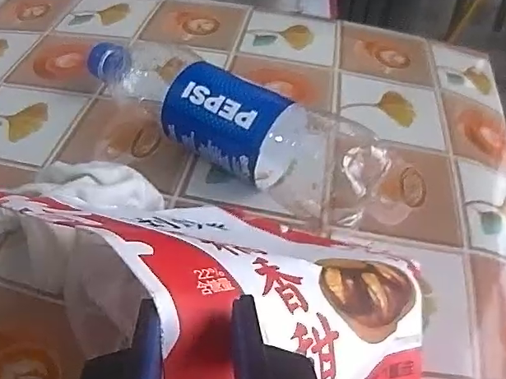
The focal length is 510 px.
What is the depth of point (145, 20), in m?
0.502
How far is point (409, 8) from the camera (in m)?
0.946
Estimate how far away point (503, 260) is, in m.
0.291
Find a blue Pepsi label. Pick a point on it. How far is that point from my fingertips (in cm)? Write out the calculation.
Where the fingertips would meet: pixel (206, 341), depth ≈ 12.9 cm
Blue Pepsi label: pixel (220, 113), depth ≈ 30.2 cm
Ahead = object depth - fingertip depth = 30.2 - 12.9 = 17.3 cm
Right of the fingertips ≈ 0.9 cm
Down from the fingertips ≈ -8.9 cm
Straight-line distance = √(ahead² + right² + down²) = √(17.3² + 0.9² + (-8.9)²) = 19.5 cm
